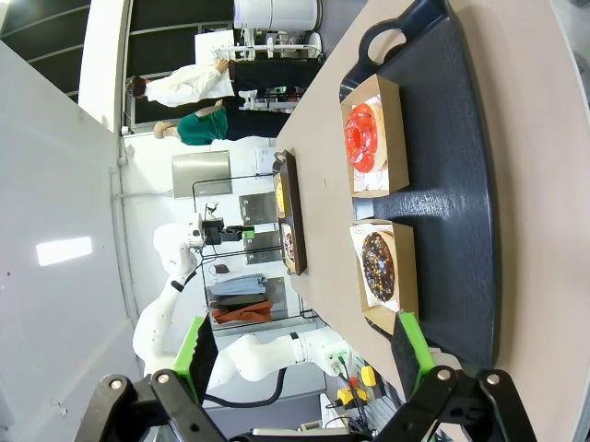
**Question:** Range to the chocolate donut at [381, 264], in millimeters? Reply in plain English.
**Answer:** In this image, the depth of the chocolate donut at [381, 264] is roughly 413 mm.

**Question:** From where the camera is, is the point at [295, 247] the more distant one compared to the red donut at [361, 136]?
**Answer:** yes

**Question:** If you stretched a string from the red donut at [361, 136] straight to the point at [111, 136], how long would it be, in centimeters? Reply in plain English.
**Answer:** The actual distance between the red donut at [361, 136] and the point at [111, 136] is close to 467.0 cm.

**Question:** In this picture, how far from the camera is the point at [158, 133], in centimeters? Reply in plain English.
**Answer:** The z-distance from the camera to the point at [158, 133] is 307.5 cm.

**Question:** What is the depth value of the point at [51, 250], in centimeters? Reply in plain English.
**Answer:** The distance between the lens and the point at [51, 250] is 234.8 cm.

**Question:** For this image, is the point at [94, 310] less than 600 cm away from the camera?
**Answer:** yes

